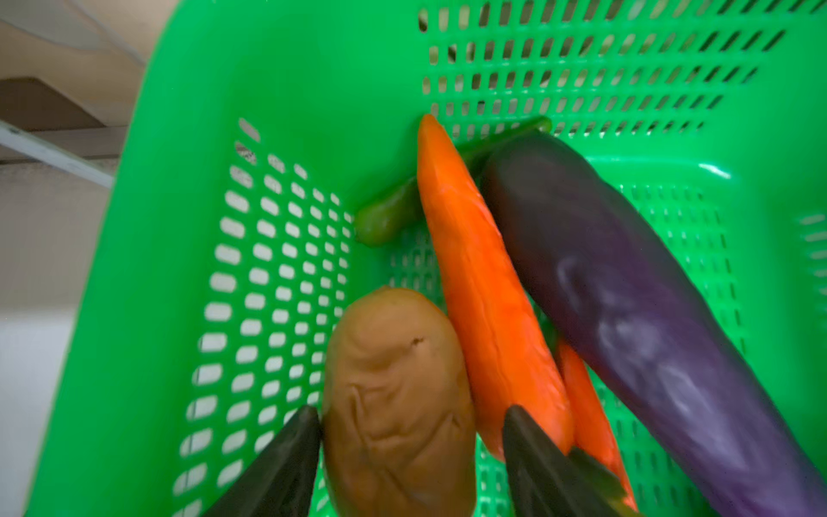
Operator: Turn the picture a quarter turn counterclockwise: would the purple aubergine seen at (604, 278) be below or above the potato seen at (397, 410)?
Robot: above
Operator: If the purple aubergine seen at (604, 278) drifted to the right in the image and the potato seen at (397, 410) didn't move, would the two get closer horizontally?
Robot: no
